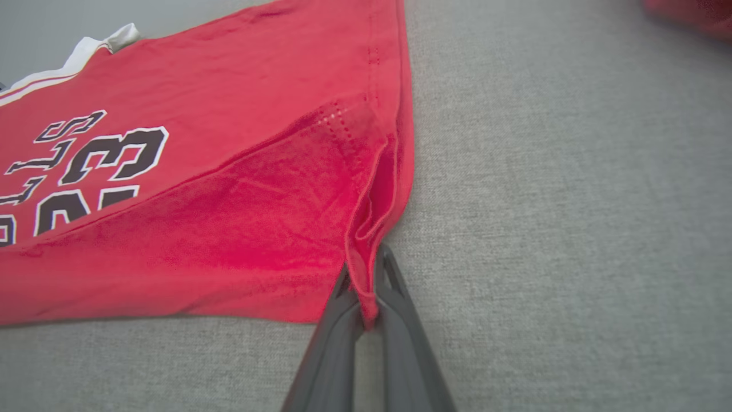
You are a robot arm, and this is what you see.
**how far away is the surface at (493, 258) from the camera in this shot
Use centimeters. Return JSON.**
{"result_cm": 10.1}

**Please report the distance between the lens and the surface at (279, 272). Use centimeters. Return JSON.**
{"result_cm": 11.1}

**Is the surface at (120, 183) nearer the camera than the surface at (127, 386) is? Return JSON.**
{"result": false}

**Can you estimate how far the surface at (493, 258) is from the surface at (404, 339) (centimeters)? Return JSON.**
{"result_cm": 5.5}

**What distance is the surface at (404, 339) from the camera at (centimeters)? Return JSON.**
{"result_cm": 6.4}

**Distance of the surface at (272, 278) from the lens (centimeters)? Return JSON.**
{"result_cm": 11.0}

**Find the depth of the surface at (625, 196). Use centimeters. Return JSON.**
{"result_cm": 10.1}

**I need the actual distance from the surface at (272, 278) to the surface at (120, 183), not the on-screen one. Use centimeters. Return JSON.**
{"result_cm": 11.6}

